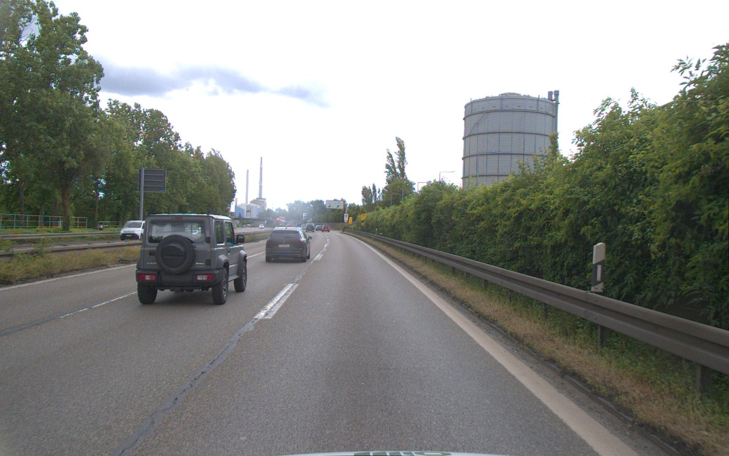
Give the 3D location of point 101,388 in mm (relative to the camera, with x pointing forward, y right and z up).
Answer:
(5737, -2515, -1465)

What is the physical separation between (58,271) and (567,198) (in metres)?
15.2

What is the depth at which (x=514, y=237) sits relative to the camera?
12.8 metres

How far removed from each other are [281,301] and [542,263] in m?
5.20

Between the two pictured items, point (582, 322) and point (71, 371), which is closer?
point (71, 371)

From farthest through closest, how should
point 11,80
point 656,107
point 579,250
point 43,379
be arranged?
point 11,80
point 579,250
point 656,107
point 43,379

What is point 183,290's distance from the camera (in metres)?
10.7

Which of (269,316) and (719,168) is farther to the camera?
(269,316)

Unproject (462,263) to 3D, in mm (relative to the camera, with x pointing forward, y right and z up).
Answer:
(15736, 2353, -956)

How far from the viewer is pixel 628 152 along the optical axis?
7346mm

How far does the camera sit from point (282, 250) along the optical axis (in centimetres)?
2473

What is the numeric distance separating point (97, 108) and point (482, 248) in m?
36.5

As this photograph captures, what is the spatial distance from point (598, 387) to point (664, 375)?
58 centimetres

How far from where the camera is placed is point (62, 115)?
38.8 metres

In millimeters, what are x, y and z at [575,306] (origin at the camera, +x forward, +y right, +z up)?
(7603, 2546, -973)

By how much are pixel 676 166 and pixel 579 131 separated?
397 cm

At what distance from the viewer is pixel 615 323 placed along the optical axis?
6.46 meters

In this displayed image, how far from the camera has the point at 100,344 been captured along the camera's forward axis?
8.07m

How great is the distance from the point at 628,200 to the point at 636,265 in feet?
2.54

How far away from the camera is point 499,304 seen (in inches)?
432

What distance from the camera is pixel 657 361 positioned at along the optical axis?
615 centimetres

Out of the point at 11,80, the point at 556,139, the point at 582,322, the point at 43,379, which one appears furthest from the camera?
the point at 11,80
